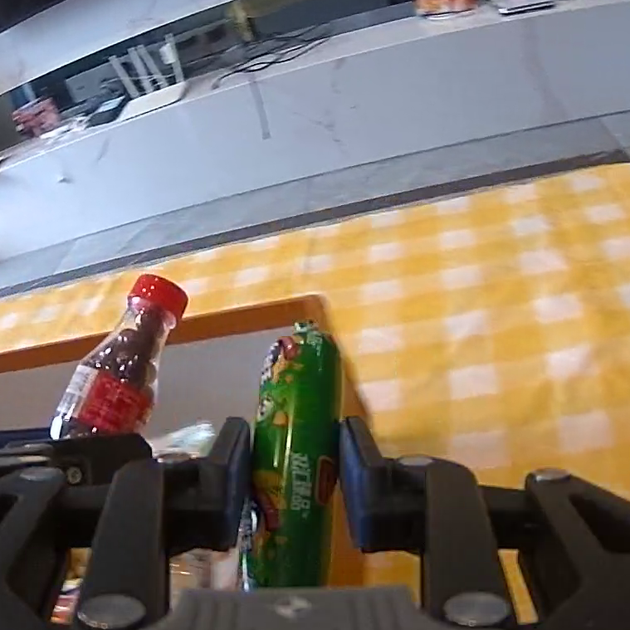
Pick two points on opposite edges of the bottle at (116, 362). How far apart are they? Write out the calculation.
Actual size ≈ 2.6 cm
Edges: (91, 350), (156, 381)
Size in the image = √((156 − 91)² + (381 − 350)²) = 72 px
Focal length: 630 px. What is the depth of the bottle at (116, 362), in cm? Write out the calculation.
Depth = focal length × actual size / size in the image = 630 × 2.6 / 72 = 22.8 cm
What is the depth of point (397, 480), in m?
0.097
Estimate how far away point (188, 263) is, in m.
0.616
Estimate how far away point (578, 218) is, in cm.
46.8
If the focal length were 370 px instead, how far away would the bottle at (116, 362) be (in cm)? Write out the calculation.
Depth = focal length × actual size / size in the image = 370 × 2.6 / 72 = 13.4 cm
